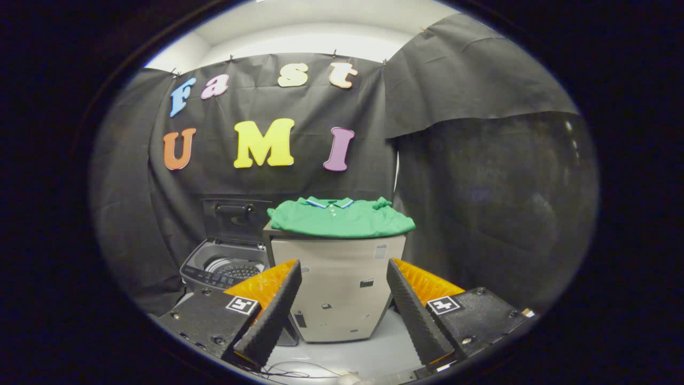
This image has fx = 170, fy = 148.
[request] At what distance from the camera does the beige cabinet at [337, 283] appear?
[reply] ~420 mm
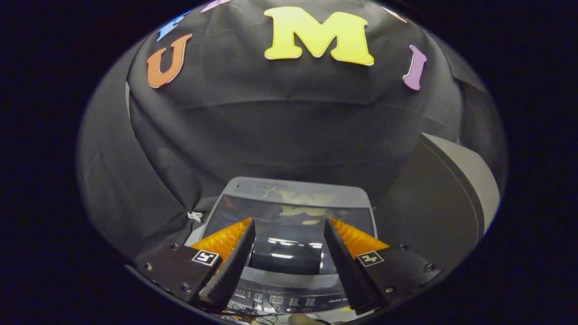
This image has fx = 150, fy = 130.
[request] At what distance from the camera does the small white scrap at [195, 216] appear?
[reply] ~903 mm
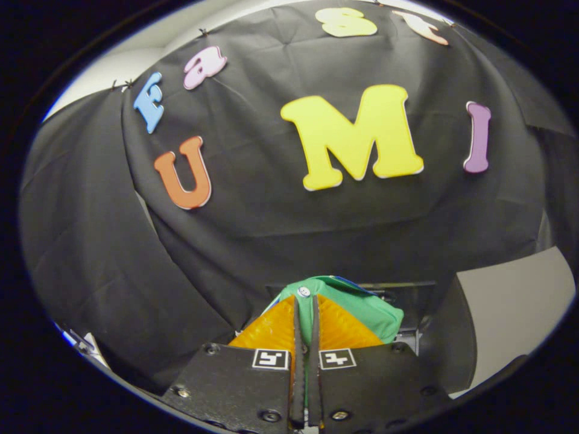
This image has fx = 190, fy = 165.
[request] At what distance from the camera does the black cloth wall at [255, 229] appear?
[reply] ~705 mm
